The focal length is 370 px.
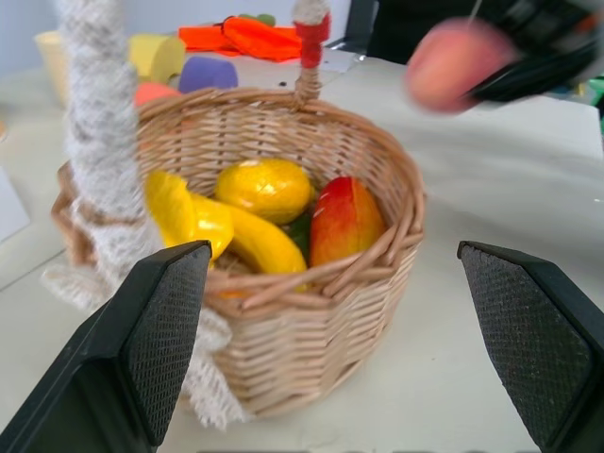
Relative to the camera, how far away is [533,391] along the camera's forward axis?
0.070 metres

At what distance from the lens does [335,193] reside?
0.264m

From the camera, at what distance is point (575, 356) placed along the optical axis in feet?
0.199

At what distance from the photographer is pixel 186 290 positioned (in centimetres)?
8.7

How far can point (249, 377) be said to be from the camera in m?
0.170

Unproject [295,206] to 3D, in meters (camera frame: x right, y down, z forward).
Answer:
(-0.005, -0.016, 0.288)

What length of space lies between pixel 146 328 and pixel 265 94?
0.810ft

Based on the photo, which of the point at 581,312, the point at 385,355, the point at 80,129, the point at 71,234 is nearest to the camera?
the point at 581,312

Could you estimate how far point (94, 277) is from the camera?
5.01 inches

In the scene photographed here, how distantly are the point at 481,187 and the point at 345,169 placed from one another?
0.175m

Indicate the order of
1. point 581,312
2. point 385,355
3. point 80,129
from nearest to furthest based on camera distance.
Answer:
point 581,312 < point 80,129 < point 385,355

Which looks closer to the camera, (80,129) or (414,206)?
(80,129)

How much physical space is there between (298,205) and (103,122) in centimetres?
19.5

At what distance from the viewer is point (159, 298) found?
7.0 centimetres

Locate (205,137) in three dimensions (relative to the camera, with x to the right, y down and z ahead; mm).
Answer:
(-75, -70, 289)

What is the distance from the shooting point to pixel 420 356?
22.4 cm

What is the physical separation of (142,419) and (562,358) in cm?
7.3

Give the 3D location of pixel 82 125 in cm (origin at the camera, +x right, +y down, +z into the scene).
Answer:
(-6.0, -2.8, 10.1)

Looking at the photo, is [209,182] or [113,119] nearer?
[113,119]

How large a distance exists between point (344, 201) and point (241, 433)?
15.2 cm

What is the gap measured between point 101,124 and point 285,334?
0.103 m

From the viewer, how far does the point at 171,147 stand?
277 millimetres

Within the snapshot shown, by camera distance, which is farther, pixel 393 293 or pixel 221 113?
pixel 221 113
